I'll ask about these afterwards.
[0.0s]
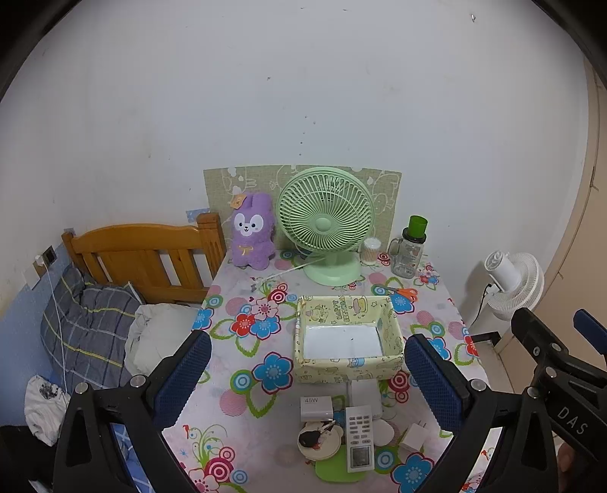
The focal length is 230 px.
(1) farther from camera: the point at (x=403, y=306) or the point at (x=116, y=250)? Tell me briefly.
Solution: The farther one is the point at (x=116, y=250).
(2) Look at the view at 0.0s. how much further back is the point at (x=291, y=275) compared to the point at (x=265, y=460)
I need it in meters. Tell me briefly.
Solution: Close to 0.386 m.
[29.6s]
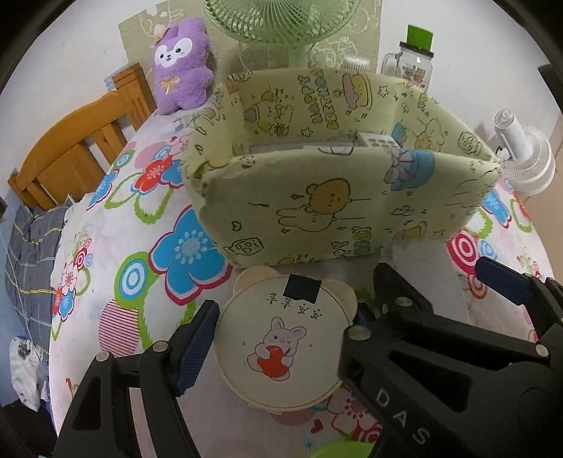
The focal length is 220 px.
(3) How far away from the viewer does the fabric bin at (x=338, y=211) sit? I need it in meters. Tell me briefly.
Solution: Close to 0.101 m.
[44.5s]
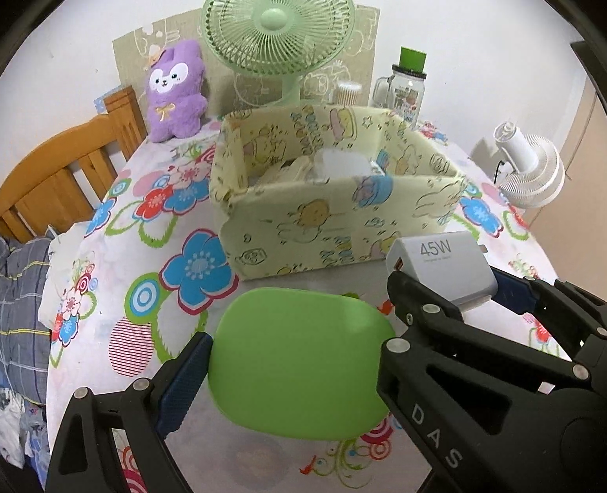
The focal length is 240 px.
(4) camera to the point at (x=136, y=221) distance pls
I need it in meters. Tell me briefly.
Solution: Somewhere near 0.260 m.
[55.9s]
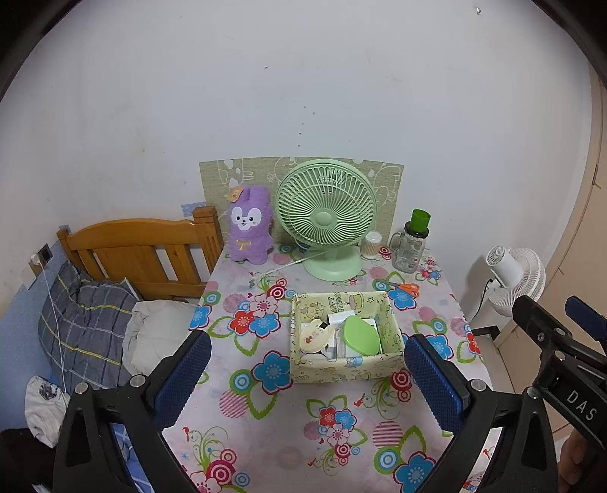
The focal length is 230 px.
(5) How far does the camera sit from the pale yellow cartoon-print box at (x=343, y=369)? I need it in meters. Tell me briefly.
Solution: Around 0.355 m.
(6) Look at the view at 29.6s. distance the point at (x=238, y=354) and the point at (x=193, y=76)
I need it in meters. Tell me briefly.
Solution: I'd say 0.446 m.
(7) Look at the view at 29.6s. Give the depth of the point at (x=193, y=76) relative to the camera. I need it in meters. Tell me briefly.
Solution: Its depth is about 0.287 m.
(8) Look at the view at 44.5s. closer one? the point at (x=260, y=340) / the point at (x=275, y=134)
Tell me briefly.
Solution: The closer one is the point at (x=260, y=340).
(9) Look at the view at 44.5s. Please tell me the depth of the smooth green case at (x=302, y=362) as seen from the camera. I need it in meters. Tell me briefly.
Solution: That's 0.097 m.
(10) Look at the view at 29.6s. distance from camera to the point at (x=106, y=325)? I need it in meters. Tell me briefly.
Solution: The depth is 0.137 m.
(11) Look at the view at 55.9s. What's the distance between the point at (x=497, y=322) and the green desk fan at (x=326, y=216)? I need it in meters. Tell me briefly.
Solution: Looks like 1.518 m.
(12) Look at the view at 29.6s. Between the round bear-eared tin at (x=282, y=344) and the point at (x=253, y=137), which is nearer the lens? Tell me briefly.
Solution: The round bear-eared tin at (x=282, y=344), I think.
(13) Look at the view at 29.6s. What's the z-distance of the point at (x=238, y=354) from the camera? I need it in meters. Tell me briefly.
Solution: Approximately 0.098 m.
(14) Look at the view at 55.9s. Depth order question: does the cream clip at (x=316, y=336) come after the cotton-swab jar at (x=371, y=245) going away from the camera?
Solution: No.
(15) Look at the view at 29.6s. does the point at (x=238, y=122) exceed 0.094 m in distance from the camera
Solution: Yes.
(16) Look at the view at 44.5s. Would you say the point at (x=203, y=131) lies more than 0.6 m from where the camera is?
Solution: No.
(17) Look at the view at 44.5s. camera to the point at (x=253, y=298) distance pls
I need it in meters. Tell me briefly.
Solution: The depth is 0.114 m.
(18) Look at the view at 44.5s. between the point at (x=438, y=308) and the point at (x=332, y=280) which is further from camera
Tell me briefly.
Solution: The point at (x=332, y=280) is more distant.
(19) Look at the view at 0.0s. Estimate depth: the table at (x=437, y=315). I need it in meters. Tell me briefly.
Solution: 0.543 m, roughly.
